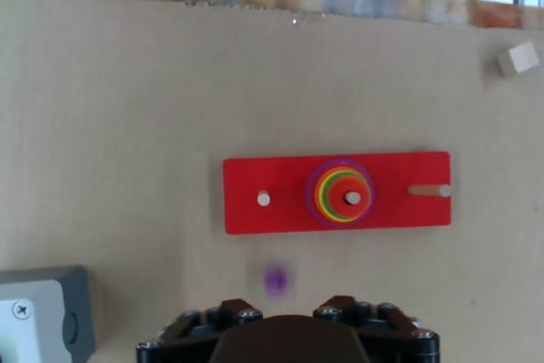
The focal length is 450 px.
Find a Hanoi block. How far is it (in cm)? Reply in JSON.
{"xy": [342, 209], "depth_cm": 31.1}
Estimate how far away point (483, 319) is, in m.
0.380
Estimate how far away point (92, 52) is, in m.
0.348
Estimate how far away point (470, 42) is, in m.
0.370
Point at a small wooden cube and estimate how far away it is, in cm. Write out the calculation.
Pixel: (519, 61)
Endpoints: (513, 48), (523, 71)
Span in pixels = √((523 − 513)² + (71 − 48)²) = 25 px
Physical span ≈ 1.9 cm
Distance from the camera = focal length × physical span ÷ span in pixels = 450 × 1.9 ÷ 25 = 34.2 cm
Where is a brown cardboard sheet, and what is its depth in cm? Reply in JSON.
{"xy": [116, 120], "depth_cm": 35.1}
